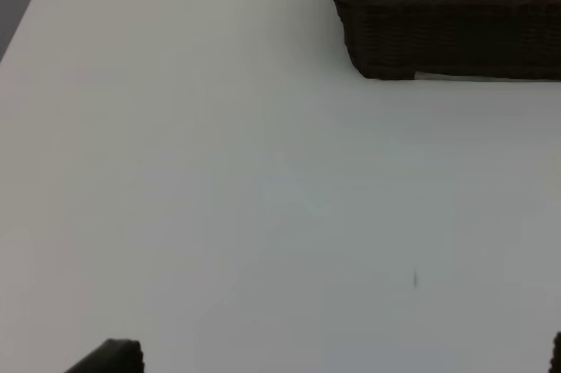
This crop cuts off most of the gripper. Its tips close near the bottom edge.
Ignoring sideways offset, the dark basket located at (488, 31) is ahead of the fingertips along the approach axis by 15 in.
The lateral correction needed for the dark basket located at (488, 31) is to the right.
